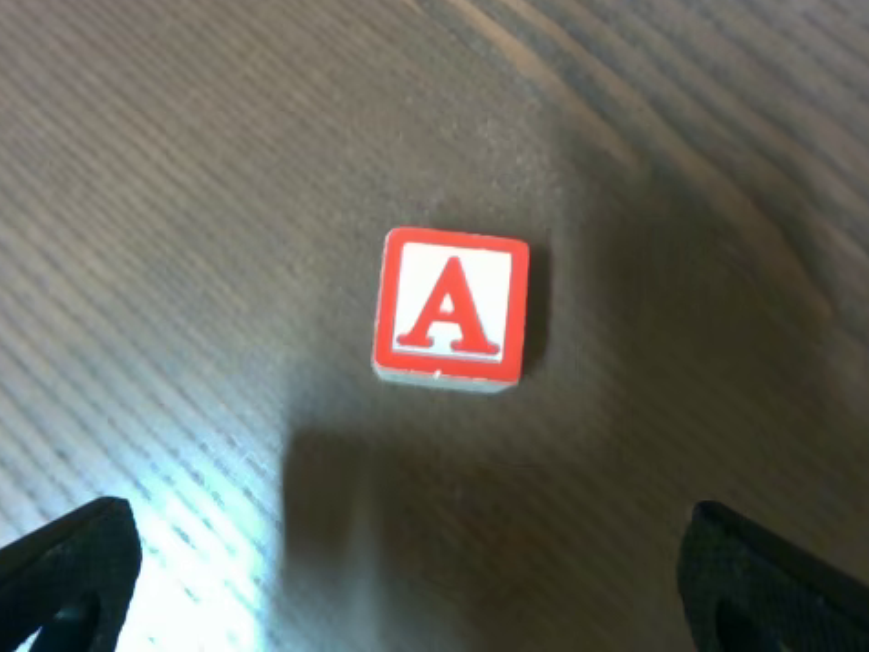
Operator: How far is the cube @ (x=455, y=276) from where the picture was taken? Report lengths in inches. Use a full sentence.
Robot: From the viewpoint of this photo, the cube @ (x=455, y=276) is 4.8in away.
Operator: left/right distance from the fingertips to the cube @ (x=455, y=276)
Report lengths in inches. Use a full sentence.
Robot: The side-to-side move that centers the gripper on the cube @ (x=455, y=276) is 0.4in right.
Operator: In the end effector's frame, what's the up/down move from the current aim to the cube @ (x=455, y=276)? Report lengths in inches. Use a full sentence.
Robot: From the hand camera's perspective, the cube @ (x=455, y=276) is offset from the gripper centerline by 1.1in up.
